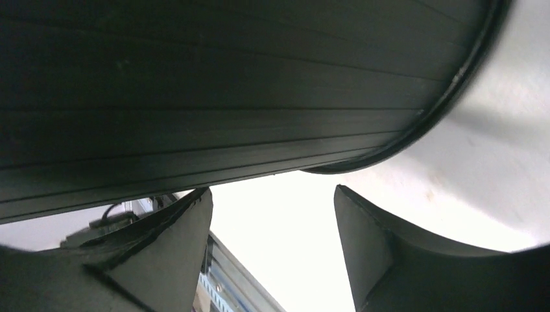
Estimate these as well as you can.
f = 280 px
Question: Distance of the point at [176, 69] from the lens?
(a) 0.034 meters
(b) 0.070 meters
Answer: b

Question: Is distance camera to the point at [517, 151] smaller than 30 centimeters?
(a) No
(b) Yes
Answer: b

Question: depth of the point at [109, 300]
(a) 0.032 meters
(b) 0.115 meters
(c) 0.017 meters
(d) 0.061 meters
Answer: d

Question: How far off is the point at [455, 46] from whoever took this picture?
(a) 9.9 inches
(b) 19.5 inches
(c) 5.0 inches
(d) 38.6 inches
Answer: c

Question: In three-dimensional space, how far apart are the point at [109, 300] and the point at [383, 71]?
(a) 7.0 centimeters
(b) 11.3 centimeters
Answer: b

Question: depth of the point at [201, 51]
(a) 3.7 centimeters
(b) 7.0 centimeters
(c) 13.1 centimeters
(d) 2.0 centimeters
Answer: b

